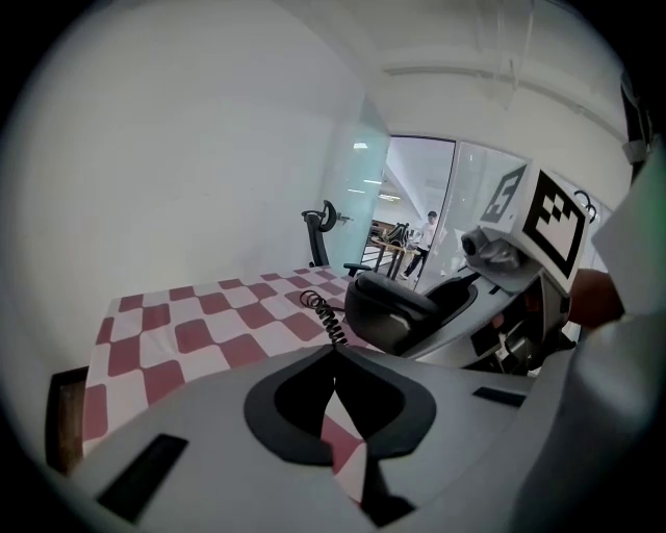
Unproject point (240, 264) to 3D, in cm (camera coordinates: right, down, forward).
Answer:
(-62.2, -1.8, 97.8)

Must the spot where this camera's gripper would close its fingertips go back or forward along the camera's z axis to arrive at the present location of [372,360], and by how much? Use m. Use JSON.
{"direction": "back", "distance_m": 0.029}

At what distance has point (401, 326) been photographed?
4.13 inches

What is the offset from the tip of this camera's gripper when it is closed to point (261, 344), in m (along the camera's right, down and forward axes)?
(-0.139, 0.088, 0.150)

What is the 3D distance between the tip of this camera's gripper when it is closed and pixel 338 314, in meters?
0.306

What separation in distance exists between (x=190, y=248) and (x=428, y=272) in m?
2.338

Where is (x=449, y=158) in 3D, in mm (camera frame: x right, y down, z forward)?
(1617, -1518, 1630)

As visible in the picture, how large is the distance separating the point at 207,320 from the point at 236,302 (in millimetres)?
88

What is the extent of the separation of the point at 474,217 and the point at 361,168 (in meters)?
1.465

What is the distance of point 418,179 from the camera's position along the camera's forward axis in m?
2.260

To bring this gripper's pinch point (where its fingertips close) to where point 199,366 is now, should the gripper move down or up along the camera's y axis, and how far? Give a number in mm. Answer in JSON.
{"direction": "down", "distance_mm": 101}

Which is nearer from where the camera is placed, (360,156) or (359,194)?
(360,156)

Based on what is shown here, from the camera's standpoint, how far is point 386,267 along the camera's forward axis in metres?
3.467

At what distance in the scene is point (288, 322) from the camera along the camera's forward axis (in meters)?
0.335

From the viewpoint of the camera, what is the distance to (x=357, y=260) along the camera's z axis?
2254 millimetres

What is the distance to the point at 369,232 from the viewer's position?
90.47 inches

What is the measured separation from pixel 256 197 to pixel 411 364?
1102mm

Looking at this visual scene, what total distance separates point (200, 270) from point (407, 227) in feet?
9.452

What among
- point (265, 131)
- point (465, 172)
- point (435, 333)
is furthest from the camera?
point (465, 172)

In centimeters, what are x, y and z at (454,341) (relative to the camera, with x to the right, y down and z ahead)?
(7.4, 4.5, 7.6)

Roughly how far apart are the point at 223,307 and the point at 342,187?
1479 millimetres

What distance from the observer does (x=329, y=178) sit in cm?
131.1

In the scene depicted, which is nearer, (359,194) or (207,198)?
(207,198)

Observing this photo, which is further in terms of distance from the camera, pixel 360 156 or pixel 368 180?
pixel 368 180

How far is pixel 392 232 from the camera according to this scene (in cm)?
275.4

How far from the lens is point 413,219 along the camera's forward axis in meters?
3.001

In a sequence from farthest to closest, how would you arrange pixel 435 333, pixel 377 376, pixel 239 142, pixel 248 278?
pixel 239 142 > pixel 248 278 > pixel 435 333 > pixel 377 376
